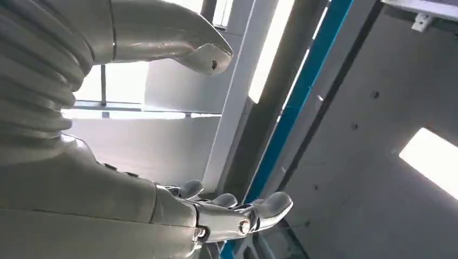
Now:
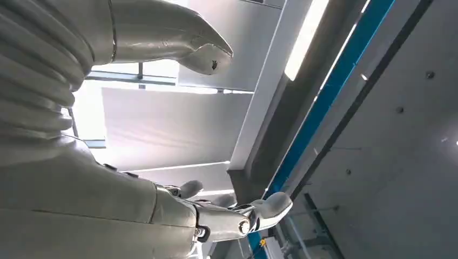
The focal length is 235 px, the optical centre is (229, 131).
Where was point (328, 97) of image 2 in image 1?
[290, 118]
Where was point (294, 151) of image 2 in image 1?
[262, 171]
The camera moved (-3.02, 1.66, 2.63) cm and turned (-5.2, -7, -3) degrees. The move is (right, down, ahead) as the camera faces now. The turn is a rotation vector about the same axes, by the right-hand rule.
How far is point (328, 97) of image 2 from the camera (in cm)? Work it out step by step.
Match in image 1: (290, 118)
Lens distortion: small
With the camera's turn undone = (290, 118) rotated by (5.2, 7, 3) degrees = (324, 100)
Shift in x = 324 − 328 = -4 px, too small to triangulate
Depth by eye ≈ 186.0 cm
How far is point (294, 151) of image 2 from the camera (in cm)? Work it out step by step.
Match in image 1: (262, 171)
Lens distortion: small
With the camera's turn undone = (262, 171) rotated by (5.2, 7, 3) degrees = (290, 152)
Shift in x = 290 − 294 = -4 px, too small to triangulate
Depth by eye ≈ 214.4 cm
